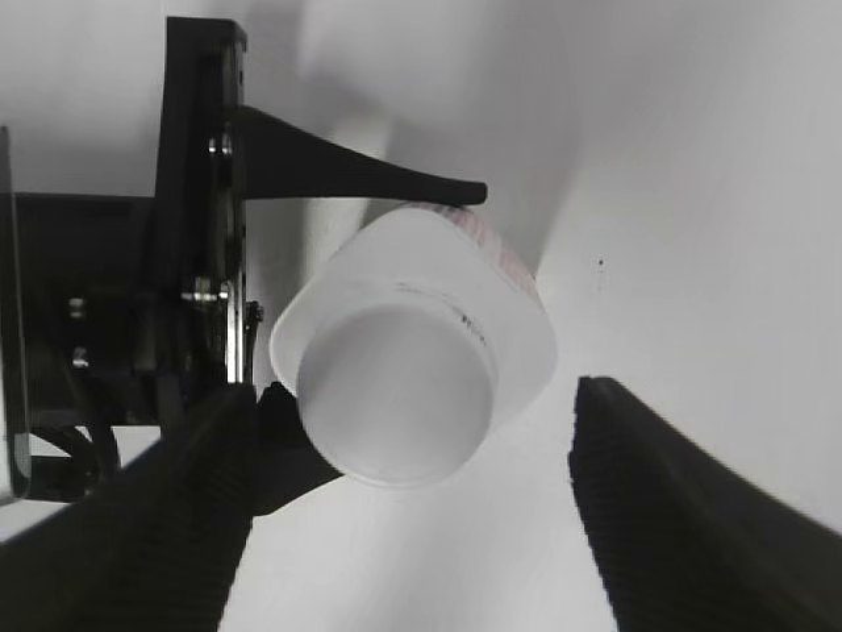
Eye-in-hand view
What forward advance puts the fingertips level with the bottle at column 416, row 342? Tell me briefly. Still 0.5 centimeters.
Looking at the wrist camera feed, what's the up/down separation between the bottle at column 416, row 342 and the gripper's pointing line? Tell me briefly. A correction of 1.5 centimeters up.
